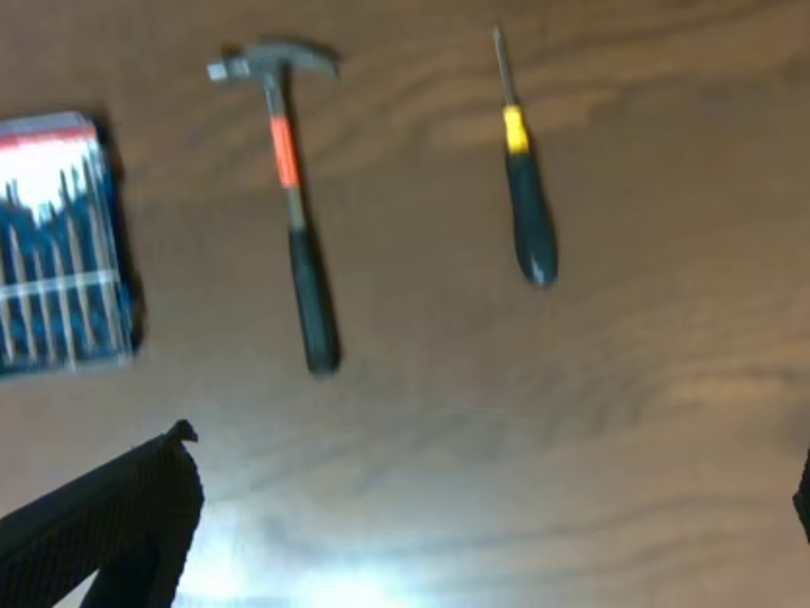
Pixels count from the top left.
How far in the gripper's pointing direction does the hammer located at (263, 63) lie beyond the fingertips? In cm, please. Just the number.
28.5
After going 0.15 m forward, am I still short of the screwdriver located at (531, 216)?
Yes.
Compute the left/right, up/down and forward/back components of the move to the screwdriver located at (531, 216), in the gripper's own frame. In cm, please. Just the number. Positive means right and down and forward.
(1.9, 5.5, 25.8)
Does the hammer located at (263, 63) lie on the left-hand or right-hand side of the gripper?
left
